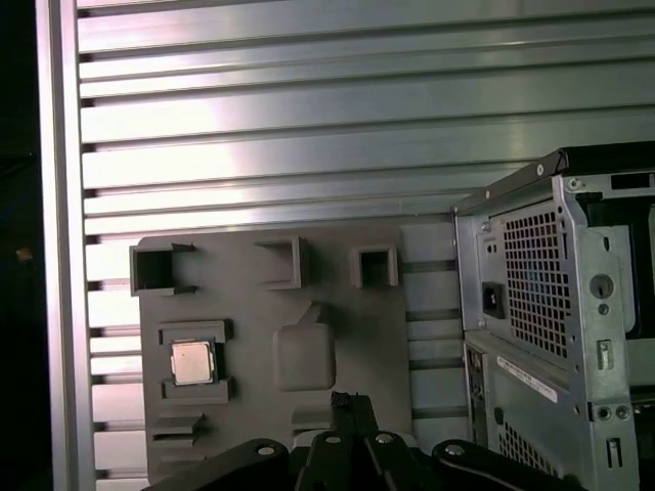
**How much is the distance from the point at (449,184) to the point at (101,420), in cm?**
approx 35.5cm

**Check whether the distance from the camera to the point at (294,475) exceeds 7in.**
No.

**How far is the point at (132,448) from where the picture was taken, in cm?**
I'd estimate 33.9cm.

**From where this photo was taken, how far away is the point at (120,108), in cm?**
I'd say 34.9cm.

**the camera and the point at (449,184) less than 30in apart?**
Yes.

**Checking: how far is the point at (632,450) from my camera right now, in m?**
Roughly 0.155m.

